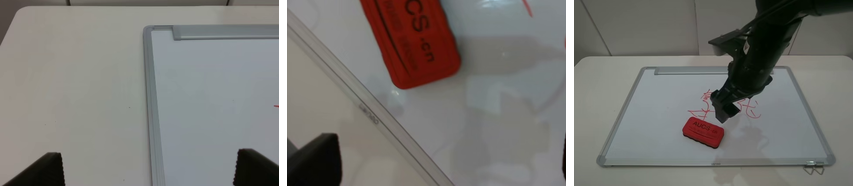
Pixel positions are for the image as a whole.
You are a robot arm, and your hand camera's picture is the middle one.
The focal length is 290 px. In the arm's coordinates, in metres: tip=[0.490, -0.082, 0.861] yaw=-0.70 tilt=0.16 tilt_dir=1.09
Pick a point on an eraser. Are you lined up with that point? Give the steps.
Eraser: at (404, 18)
Spot straight below the gripper: (452, 77)
Offset right in the picture ~ -0.037 m
Offset up in the picture ~ 0.044 m
Picture right, in the arm's axes = (cos(yaw), sin(yaw)) = (cos(-0.70), sin(-0.70)) = (0.765, -0.644)
Picture up, in the arm's axes = (-sin(yaw), cos(yaw)) = (0.644, 0.765)
Move = offset right * picture right + offset up * picture up = -0.037 * (0.765, -0.644) + 0.044 * (0.644, 0.765) = (0.000, 0.057) m
New position = tip + move = (0.490, -0.082) + (0.000, 0.057) = (0.490, -0.025) m
Length of the move = sqrt(0.000**2 + 0.057**2) = 0.057 m
Lined up (within 0.02 m)? 0.057 >= 0.02, so no
